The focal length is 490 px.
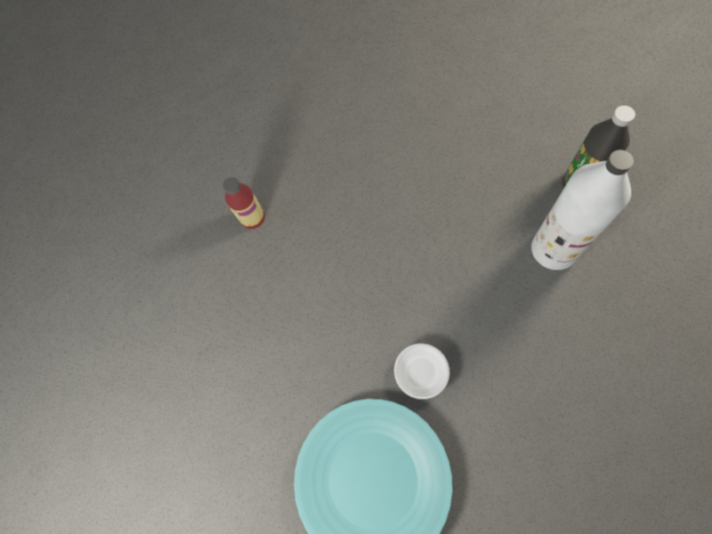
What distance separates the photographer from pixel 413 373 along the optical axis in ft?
2.900

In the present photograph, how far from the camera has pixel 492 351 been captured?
0.888 metres

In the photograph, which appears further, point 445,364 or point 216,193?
point 216,193

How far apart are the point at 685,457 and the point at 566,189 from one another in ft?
1.597

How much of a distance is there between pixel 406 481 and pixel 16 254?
0.934 meters

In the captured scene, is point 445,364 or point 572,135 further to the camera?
point 572,135

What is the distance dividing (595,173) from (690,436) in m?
0.482

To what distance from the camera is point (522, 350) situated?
2.901 ft

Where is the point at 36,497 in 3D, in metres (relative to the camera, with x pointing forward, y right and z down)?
(0.873, -0.572, 0.413)

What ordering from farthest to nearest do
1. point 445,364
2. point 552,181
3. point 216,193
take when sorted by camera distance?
point 216,193 → point 552,181 → point 445,364

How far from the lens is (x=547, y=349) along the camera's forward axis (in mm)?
881

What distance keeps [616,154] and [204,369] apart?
0.775m

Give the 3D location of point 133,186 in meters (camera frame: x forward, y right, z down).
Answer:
(1.087, -0.497, -0.179)

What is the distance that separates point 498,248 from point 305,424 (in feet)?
1.625

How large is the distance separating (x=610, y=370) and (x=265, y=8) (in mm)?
1143

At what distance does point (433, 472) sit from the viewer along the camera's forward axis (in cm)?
81.5

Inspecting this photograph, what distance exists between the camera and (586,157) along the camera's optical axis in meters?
0.873

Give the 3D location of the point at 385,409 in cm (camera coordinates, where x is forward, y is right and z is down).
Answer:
(85.2, 5.2, 24.9)

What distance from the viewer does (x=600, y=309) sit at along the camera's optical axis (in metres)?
0.897

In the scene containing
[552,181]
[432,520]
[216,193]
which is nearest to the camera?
[432,520]

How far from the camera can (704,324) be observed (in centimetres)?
87.1

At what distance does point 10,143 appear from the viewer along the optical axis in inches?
45.77

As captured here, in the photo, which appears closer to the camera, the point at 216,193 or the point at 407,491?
the point at 407,491
